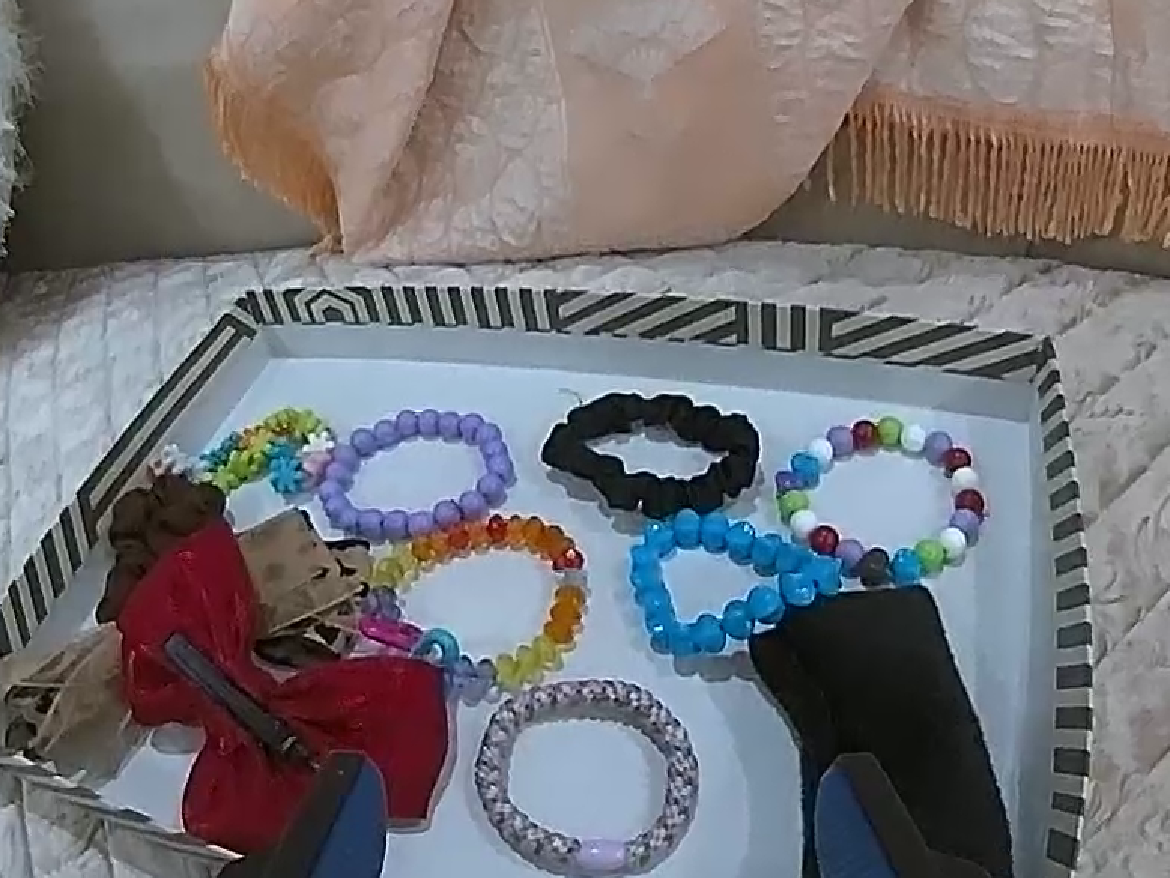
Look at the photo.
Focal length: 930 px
Which direction, as seen by the camera, would carry the red bow away from the black scrunchie rather than toward it: left or right? Answer: left
Sweeping the gripper from the image's left edge toward its right edge, which object does it meet first, the black scrunchie or the red bow? Answer: the red bow
If the gripper ignored the item closer to the image's bottom edge, which of the red bow or the black scrunchie would it pick? Answer: the black scrunchie
